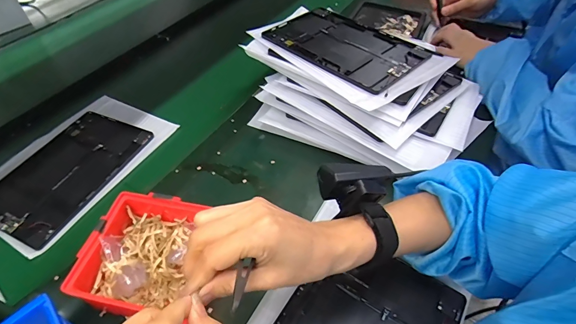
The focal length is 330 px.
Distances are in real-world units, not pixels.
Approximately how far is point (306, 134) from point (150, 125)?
0.883ft

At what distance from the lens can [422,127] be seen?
459 mm

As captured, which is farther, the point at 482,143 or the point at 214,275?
the point at 482,143

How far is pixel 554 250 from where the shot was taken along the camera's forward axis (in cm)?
24.0

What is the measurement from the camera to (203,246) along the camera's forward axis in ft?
0.780

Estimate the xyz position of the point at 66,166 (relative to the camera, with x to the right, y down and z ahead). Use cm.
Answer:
(-34.8, 0.8, 49.1)

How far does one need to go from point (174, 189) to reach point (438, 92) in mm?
414

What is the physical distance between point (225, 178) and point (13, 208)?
30.6 centimetres

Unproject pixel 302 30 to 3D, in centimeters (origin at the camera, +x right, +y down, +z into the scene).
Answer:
(2.4, -23.0, 57.9)

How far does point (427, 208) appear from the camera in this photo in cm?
33.3

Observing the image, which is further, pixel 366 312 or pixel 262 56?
pixel 262 56

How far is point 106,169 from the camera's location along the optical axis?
48.8 centimetres

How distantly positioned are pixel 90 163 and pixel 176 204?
0.227m

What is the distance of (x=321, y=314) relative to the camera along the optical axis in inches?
13.83

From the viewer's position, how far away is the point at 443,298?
365 millimetres

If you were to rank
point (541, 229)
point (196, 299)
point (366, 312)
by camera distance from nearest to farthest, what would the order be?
point (196, 299) → point (541, 229) → point (366, 312)

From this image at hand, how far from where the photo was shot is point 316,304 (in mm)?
357

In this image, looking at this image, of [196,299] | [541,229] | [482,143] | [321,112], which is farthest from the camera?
[482,143]

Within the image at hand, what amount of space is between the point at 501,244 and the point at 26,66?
1.105m

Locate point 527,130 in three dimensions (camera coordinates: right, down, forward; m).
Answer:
(0.339, -0.044, 0.492)

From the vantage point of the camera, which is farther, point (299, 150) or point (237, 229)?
point (299, 150)

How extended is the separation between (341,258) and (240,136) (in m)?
0.315

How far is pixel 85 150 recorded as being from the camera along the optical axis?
51.4cm
